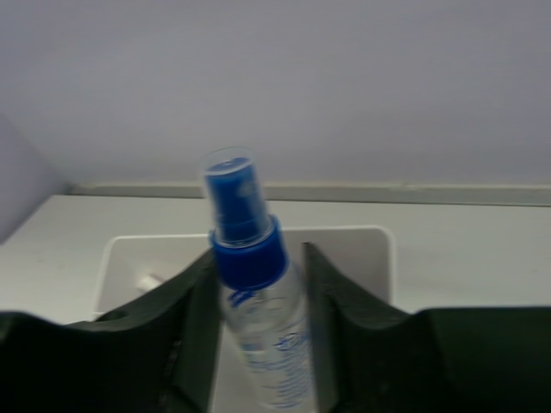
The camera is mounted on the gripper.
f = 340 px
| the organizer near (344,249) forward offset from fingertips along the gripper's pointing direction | 24 mm. |
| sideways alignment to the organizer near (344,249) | Right 43 mm. |
